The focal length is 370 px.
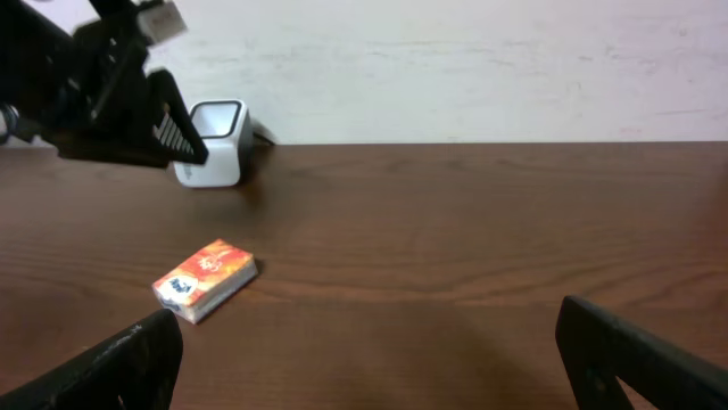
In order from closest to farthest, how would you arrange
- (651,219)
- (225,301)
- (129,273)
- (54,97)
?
(54,97) → (225,301) → (129,273) → (651,219)

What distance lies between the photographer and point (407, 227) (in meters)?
0.407

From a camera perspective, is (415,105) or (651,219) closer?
(651,219)

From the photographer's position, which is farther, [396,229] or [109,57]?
[396,229]

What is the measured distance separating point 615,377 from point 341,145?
0.554 meters

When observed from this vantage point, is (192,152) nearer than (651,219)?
Yes

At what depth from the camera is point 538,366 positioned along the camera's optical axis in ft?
0.842

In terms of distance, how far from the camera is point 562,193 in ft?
1.489

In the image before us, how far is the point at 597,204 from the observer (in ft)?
1.413

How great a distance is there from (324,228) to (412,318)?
153mm

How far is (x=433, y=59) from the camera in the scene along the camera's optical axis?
53.7cm

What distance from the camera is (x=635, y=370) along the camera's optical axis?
68 mm

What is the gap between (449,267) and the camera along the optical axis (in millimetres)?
348

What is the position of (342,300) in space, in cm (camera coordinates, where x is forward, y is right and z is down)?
(31.8, -1.5, 8.3)

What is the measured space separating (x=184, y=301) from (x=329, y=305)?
0.114m

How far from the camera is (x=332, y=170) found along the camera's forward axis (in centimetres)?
53.3

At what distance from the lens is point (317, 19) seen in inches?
20.46

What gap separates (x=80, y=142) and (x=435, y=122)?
1.524 ft

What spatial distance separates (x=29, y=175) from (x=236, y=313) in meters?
0.489

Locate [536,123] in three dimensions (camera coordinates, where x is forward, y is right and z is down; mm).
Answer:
(576, 275, -125)

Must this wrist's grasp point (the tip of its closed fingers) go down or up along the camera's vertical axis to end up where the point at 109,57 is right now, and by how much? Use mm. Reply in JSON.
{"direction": "up", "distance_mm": 130}

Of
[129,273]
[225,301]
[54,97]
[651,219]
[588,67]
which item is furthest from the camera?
[588,67]

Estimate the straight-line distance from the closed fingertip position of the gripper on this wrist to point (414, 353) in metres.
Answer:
0.195

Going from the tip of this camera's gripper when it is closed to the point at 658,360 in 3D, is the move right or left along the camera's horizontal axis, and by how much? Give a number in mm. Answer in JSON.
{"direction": "right", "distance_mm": 51}

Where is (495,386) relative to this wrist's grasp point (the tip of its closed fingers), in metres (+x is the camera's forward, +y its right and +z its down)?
(0.151, 0.090, 0.088)

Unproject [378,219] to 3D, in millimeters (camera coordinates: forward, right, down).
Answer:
(422, 20, 18)

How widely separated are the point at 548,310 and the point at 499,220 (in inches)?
5.16
